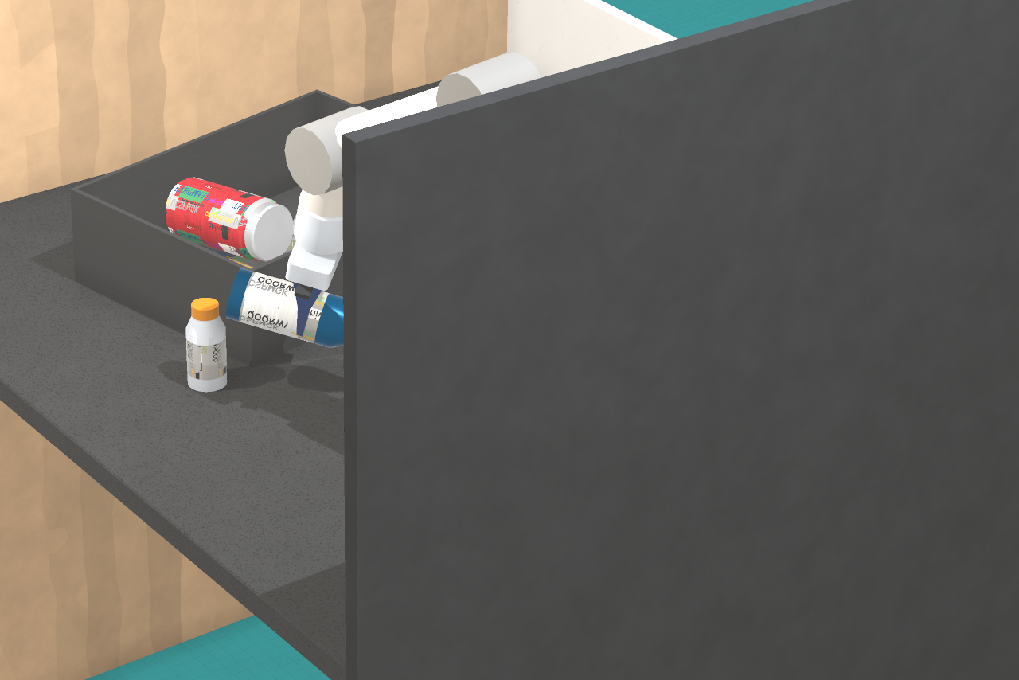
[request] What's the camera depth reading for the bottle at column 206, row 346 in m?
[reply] 3.23
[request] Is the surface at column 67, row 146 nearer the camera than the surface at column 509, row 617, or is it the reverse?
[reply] surface at column 509, row 617
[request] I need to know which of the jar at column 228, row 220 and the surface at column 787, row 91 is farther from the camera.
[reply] jar at column 228, row 220
